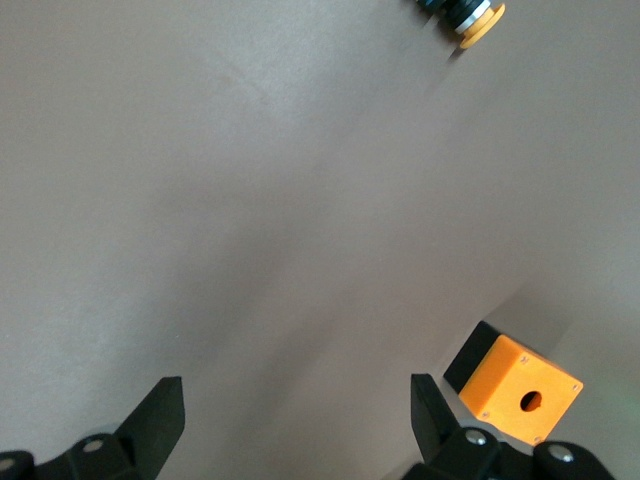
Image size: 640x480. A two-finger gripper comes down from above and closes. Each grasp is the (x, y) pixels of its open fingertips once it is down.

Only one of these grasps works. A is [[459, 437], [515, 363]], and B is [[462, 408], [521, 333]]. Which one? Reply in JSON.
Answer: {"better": "B", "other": "finger_hits_object"}

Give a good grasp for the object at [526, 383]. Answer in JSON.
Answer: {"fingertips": [[464, 408], [533, 341]]}

